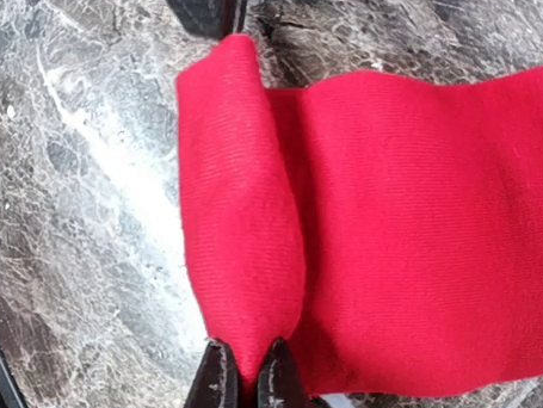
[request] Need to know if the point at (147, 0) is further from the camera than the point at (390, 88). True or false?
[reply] True.
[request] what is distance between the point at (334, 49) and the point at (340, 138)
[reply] Roughly 29 mm.
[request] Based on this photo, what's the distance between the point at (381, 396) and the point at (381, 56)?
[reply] Roughly 91 mm.
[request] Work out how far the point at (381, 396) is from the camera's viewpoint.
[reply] Roughly 97 mm.
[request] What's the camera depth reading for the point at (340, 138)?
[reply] Roughly 96 mm.
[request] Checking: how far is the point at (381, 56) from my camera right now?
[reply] Roughly 105 mm.
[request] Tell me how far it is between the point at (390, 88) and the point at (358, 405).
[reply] Roughly 81 mm.
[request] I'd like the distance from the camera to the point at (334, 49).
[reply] Roughly 107 mm.
